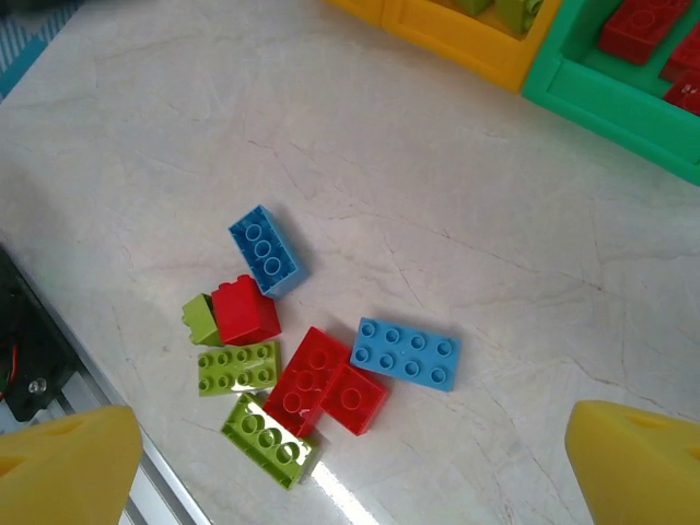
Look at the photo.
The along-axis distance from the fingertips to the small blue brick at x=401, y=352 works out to 14.4 centimeters.
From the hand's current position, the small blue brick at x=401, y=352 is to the right.
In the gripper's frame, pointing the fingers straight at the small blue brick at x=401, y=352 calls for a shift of 3.3 centimeters to the right and 9.2 centimeters down.
